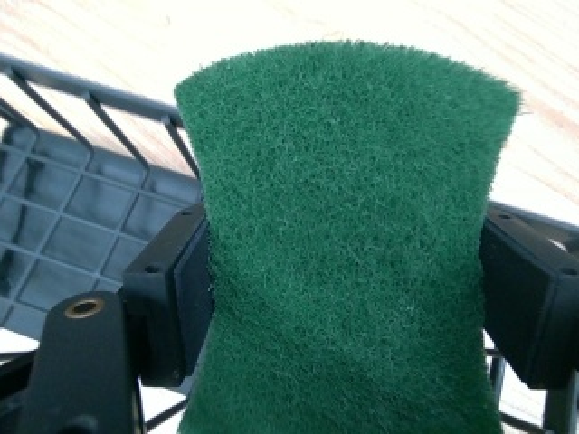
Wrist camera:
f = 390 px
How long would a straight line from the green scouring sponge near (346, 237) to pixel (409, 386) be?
About 1.3 inches

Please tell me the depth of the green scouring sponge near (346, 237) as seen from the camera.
About 3.1 inches

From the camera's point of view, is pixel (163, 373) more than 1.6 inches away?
Yes

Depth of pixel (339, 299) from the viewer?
About 3.1 inches

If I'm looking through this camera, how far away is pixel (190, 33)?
About 9.9 inches

